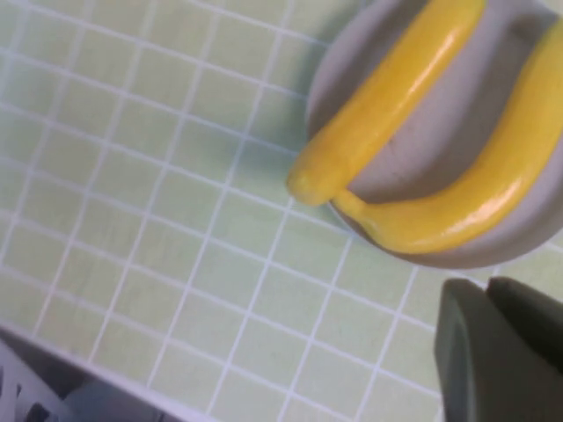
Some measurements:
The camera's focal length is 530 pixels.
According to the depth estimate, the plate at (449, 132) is 366 millimeters from the camera.
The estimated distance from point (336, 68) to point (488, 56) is 102 millimeters.
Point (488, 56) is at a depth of 362 millimeters.
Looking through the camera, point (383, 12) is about 364 millimeters away.
